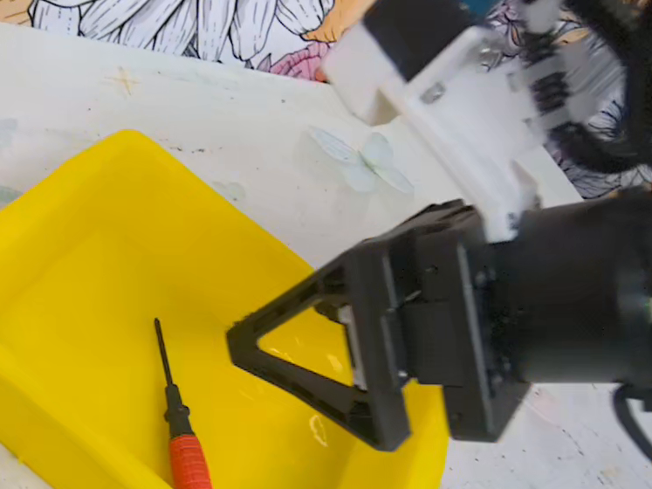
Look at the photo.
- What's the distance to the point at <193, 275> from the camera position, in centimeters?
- The depth is 38.2cm.
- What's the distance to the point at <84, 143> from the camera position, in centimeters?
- The depth is 42.8cm.
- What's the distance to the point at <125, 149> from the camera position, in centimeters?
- The depth is 33.6cm.
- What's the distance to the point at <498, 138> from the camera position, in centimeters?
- The depth is 22.8cm.
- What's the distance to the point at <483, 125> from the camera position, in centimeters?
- The depth is 22.7cm.
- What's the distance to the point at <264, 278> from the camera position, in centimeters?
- The depth is 36.7cm.
